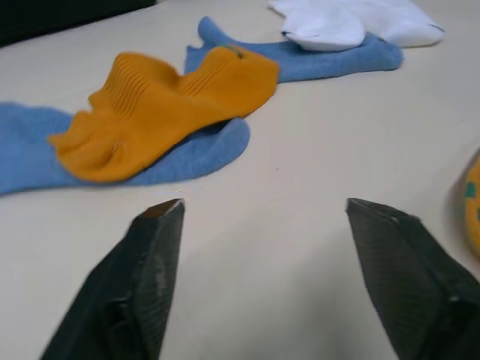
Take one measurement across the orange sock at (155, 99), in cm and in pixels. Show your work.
Actual span ≈ 16.5 cm
Opposite edges: (56, 152), (247, 50)
Apparent span = √((247 - 56)² + (152 - 50)²) = 217 px
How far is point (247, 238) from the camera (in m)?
0.147
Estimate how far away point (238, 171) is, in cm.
18.1
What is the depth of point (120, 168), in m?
0.177
